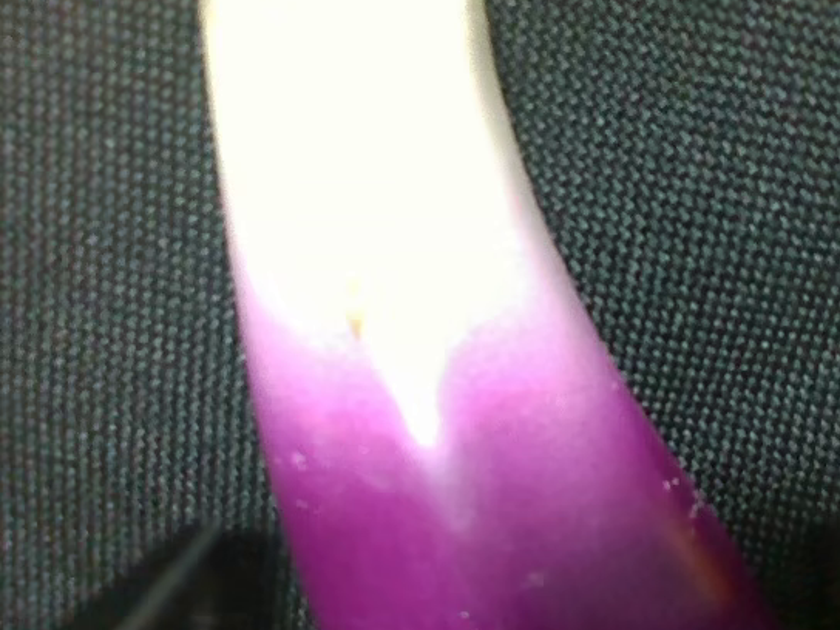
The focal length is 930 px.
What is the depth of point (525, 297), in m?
0.092
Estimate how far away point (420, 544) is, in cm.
9.0
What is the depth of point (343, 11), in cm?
9.1
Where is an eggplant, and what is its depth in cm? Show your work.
Position in the image: (465, 484)
Edge pixels: (265, 453), (582, 307)
Span in the image = sqrt((582 - 265)^2 + (453 - 307)^2) = 349 px
Real span: about 3.6 cm
Depth = focal length * real span / span in the image = 930 * 3.6 / 349 = 9.6 cm
